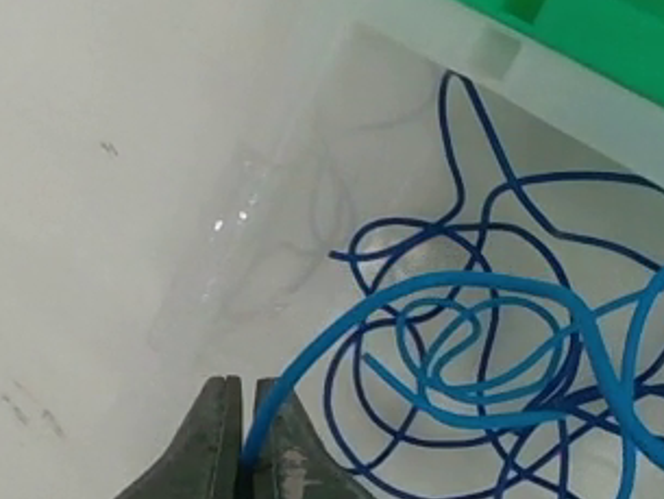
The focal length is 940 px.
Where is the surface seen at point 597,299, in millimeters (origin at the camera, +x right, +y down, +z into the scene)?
(62, 12, 225)

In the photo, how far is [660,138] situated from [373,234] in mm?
103

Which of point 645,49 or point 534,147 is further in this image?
point 534,147

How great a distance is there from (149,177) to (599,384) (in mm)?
138

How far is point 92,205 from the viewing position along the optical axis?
28.2cm

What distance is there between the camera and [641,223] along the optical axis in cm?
22.0

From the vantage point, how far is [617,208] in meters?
0.222

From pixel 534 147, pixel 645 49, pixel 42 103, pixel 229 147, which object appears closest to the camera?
pixel 645 49

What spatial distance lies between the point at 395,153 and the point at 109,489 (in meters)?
0.139

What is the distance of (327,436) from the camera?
0.834 ft

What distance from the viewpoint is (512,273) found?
23.2cm

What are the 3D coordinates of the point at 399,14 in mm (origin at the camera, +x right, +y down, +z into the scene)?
(11, -40, 162)

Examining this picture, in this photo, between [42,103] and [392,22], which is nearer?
[392,22]

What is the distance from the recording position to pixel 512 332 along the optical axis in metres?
0.234

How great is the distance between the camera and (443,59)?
0.160 meters

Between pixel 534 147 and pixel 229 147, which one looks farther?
pixel 229 147

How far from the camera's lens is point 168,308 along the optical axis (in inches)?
10.80

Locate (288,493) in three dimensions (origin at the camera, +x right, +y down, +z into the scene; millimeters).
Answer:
(-5, 25, 94)

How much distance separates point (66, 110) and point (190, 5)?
52mm

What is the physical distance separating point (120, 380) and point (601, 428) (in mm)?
140

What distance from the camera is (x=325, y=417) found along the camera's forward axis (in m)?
0.253

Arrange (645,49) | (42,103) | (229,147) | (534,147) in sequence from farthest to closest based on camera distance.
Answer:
(42,103), (229,147), (534,147), (645,49)
